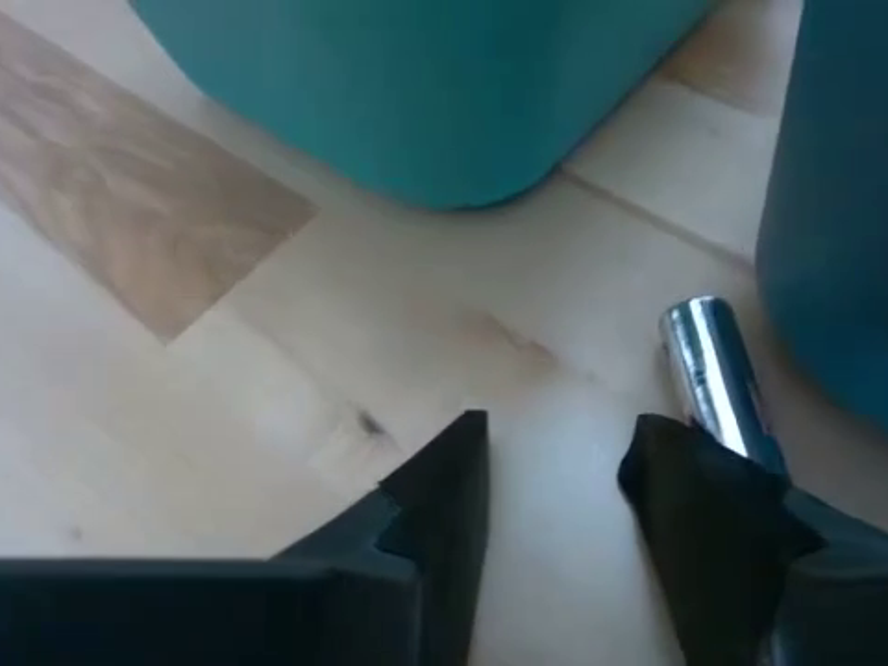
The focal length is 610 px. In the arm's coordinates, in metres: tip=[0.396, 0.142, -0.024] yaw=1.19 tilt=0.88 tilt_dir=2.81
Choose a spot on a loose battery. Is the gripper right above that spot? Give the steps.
Loose battery: pixel (718, 385)
Spot straight below the gripper: (562, 439)
Error right in the image ≈ 0.021 m
Error up in the image ≈ -0.002 m
Image right, in the arm's axes = (cos(yaw), sin(yaw)) = (cos(1.19), sin(1.19)) = (0.372, 0.928)
Image up, in the arm's axes = (-sin(yaw), cos(yaw)) = (-0.928, 0.372)
Move = error right * image right + error up * image up = 0.021 * (0.372, 0.928) + (-0.002) * (-0.928, 0.372) = (0.010, 0.019) m
New position = tip + move = (0.396, 0.142) + (0.010, 0.019) = (0.406, 0.161) m
Length of the move = sqrt(0.010^2 + 0.019^2) = 0.021 m
Lined up (within 0.02 m)? 0.021 >= 0.02, so no
